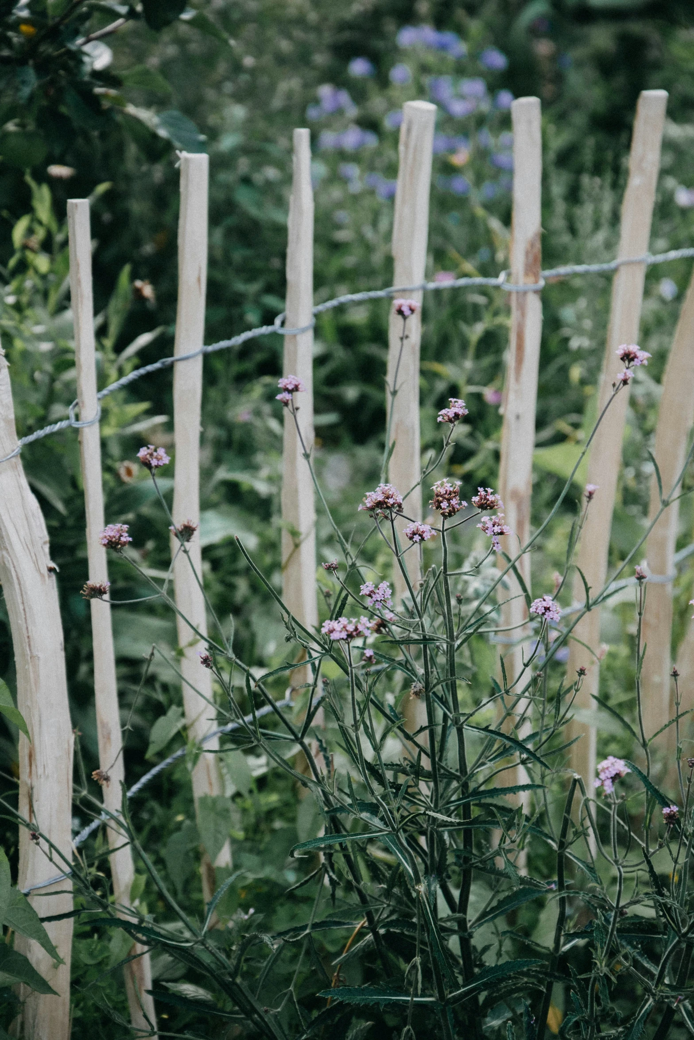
Operator: distance camera the pointed fence stake seen at <192, 495>
Roughly is fine.
Robot: Approximately 1.6 metres
Operator: distance camera the light wood stake seen at <99, 610>
Roughly is fine.
Robot: Approximately 1.6 metres
Operator: distance camera the point at <296, 526>
Roughly is fine.
Robot: Approximately 1.7 metres
Operator: distance camera the point at <46, 771>
Roughly is fine.
Robot: Approximately 1.5 metres
Operator: distance camera the point at <112, 93>
Roughly is fine.
Robot: Approximately 1.8 metres
Operator: distance camera the point at <295, 513>
Roughly is fine.
Robot: Approximately 1.7 metres
Operator: In three-dimensional space, how far apart are the pointed fence stake seen at <192, 495> and the light wood stake seen at <99, 610>? Roughly is fine.
Robot: Approximately 0.2 metres
Operator: I want to know how far the point at <295, 513> is from the point at <46, 771>. Roughly is fine.
Robot: Approximately 0.4 metres
